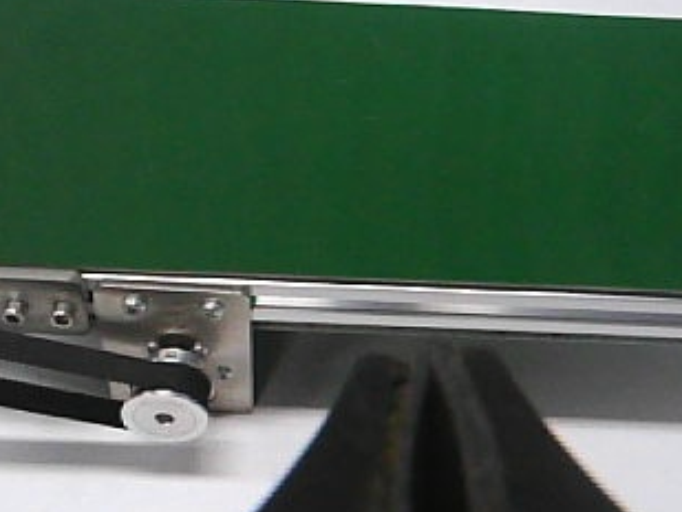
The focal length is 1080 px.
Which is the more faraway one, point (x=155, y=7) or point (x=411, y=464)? Point (x=155, y=7) is further away.
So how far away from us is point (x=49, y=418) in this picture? Roughly 39.5 cm.
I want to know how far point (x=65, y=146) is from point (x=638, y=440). Close to 22.8 cm.
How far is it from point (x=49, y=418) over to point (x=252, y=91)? The distance is about 13.6 cm.
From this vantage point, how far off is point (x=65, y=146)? Looks like 38.4 cm.
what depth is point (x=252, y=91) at 40.4 cm.
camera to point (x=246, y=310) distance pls The depth is 35.2 cm.
